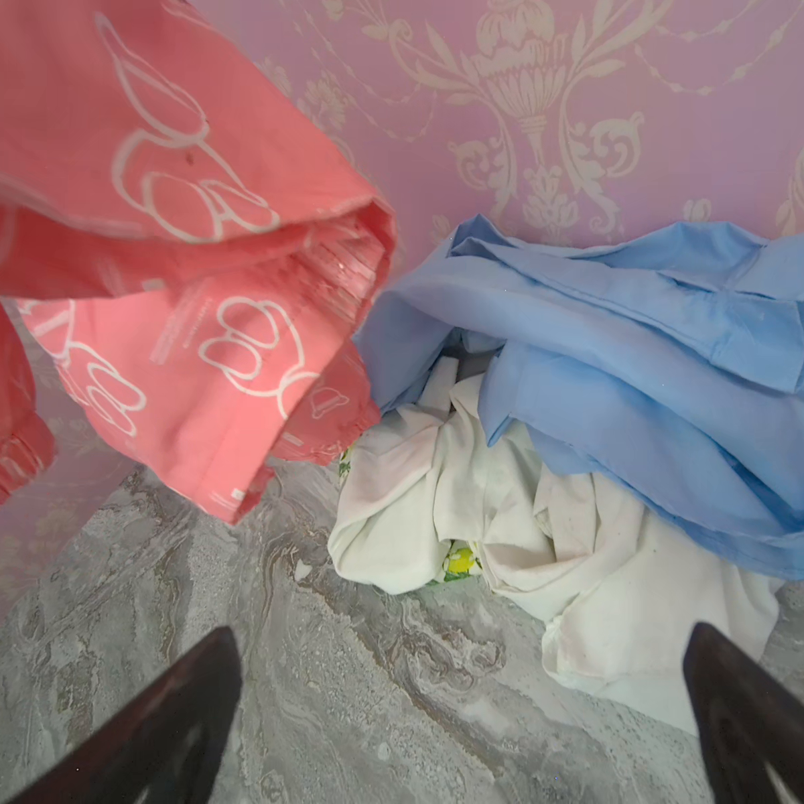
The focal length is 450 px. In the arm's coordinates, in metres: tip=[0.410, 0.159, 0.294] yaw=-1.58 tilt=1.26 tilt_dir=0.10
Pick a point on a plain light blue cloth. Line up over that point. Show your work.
Plain light blue cloth: pixel (657, 370)
Where the gripper would land: (589, 794)
Error right in the image ≈ 0.096 m
Error up in the image ≈ 0.180 m
Image right, in the arm's axes = (cos(yaw), sin(yaw)) = (cos(-1.58), sin(-1.58)) = (-0.009, -1.000)
Image up, in the arm's axes = (-sin(yaw), cos(yaw)) = (1.000, -0.009)
Move = error right × image right + error up × image up = 0.096 × (-0.009, -1.000) + 0.180 × (1.000, -0.009) = (0.179, -0.098) m
New position = tip + move = (0.410, 0.159) + (0.179, -0.098) = (0.589, 0.061) m
Distance to move = √(0.179² + (-0.098)²) = 0.204 m
Lined up already (within 0.02 m)? 0.204 ≥ 0.02, so no
